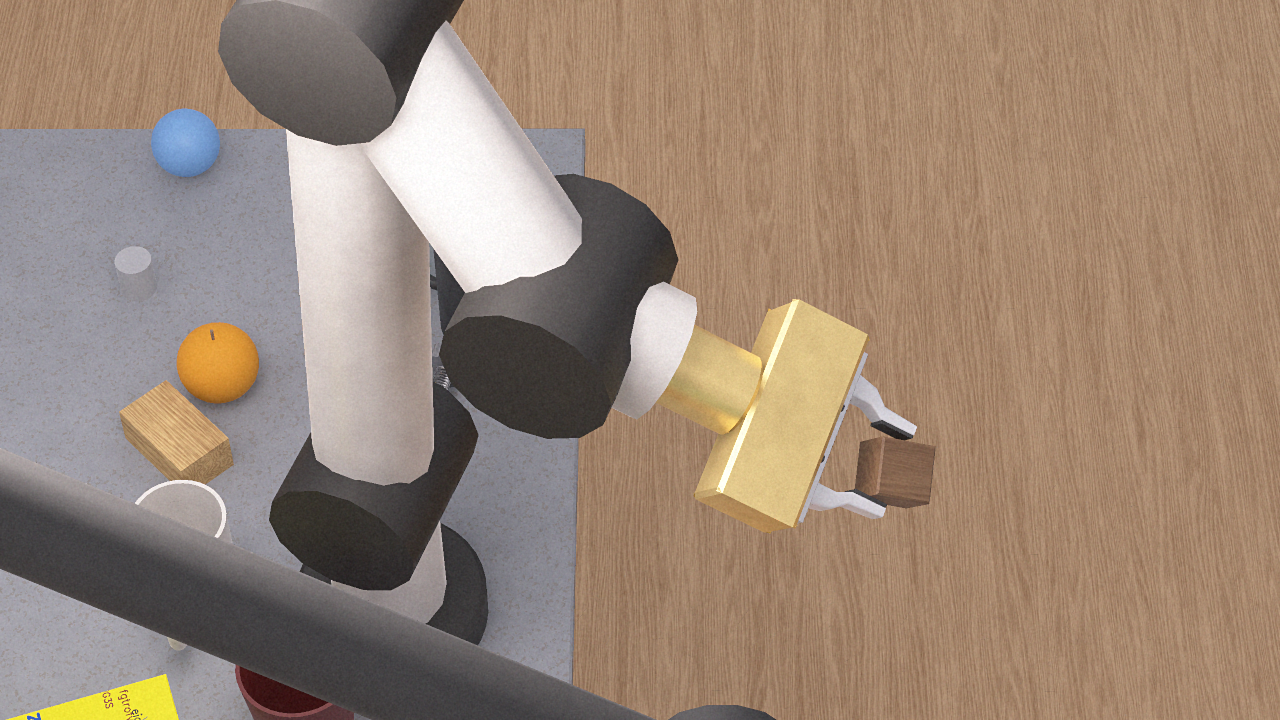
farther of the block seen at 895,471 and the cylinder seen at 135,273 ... The cylinder
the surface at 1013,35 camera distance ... 3.56 m
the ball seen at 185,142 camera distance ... 2.29 m
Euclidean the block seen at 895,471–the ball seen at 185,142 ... 0.84 m
